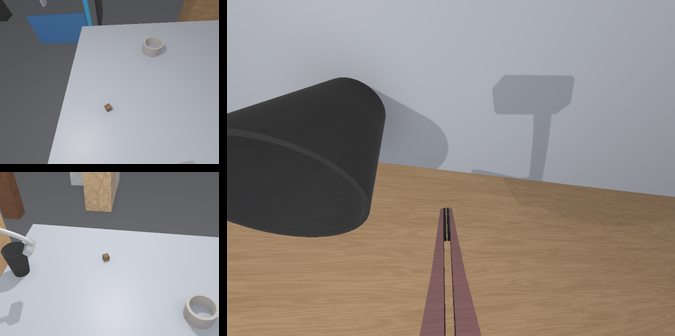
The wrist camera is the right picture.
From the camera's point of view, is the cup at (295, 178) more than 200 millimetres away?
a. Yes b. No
b
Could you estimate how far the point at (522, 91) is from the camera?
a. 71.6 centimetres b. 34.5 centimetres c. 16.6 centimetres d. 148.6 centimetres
c
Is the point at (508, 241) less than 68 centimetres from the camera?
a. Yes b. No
a
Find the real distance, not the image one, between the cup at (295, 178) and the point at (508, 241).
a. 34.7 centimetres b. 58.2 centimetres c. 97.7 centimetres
a
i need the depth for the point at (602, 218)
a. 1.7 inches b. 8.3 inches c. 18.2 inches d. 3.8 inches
c
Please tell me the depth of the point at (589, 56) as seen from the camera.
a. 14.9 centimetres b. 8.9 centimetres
a
